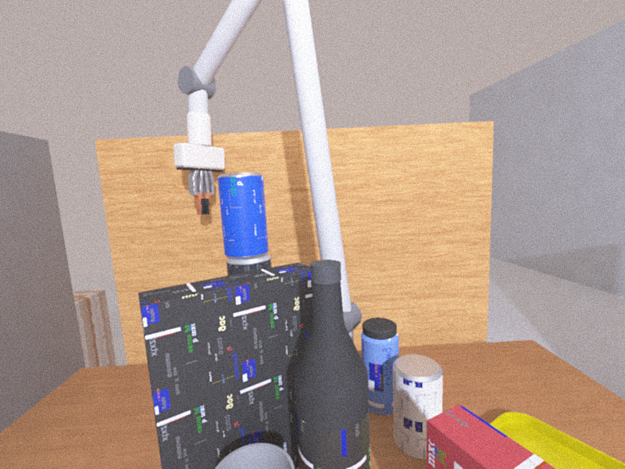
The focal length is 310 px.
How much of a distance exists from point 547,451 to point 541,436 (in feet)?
0.09

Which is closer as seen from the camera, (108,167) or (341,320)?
(341,320)

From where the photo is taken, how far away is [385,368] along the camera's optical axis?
49.5 cm

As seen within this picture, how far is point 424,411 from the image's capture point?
0.41 metres

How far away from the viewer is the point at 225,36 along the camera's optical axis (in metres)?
0.64

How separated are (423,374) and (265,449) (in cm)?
21.9

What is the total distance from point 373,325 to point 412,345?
19.74 inches

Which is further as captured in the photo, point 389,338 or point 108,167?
point 108,167

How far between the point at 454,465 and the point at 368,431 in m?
0.09

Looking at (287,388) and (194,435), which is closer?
(194,435)

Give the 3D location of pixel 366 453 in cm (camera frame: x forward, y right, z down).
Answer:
(31.3, 5.4, 22.0)

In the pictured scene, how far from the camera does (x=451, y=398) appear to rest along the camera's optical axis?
1.791 ft

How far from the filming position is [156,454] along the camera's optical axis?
0.46 metres

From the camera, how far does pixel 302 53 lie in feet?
1.78

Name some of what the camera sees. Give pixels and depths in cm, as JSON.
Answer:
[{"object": "can", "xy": [415, 401], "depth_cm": 41.3}, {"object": "bottle", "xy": [331, 383], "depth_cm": 28.8}, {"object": "box", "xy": [226, 363], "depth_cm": 35.6}]

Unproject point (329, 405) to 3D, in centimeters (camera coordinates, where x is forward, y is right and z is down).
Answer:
(28.7, 1.5, 15.7)

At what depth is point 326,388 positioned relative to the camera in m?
0.29

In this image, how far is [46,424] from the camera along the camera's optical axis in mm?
531
